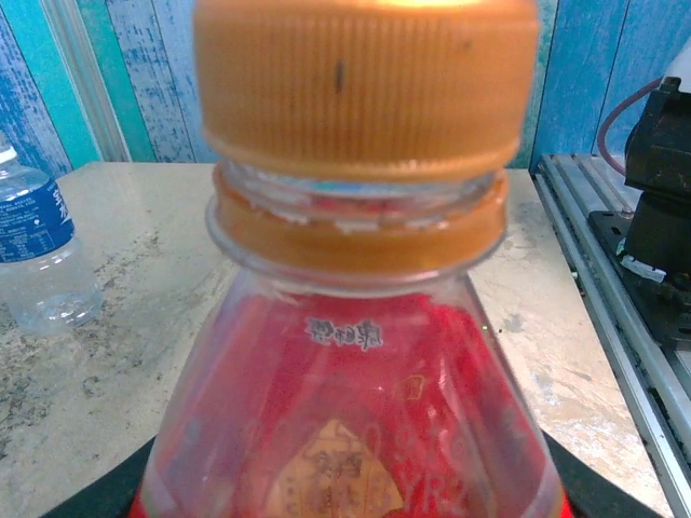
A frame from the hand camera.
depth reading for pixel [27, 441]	25.8 cm
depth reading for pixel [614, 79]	55.9 cm
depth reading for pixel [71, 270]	33.7 cm
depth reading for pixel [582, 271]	39.7 cm
